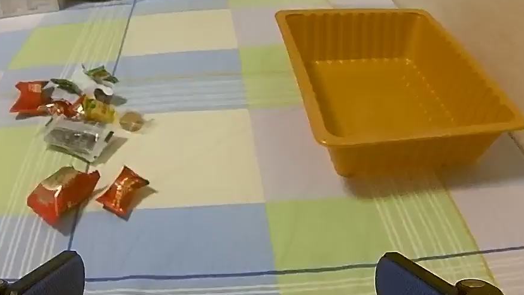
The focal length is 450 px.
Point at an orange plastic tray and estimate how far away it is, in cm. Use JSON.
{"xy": [411, 148], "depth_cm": 37.2}
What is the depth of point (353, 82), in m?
0.54
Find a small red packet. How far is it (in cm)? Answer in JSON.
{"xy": [122, 191], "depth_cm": 39.5}
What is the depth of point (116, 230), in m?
0.38
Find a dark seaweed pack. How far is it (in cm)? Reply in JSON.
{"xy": [76, 142], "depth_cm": 45.3}
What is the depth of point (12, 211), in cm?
40.1
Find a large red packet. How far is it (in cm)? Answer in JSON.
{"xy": [63, 194], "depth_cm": 38.4}
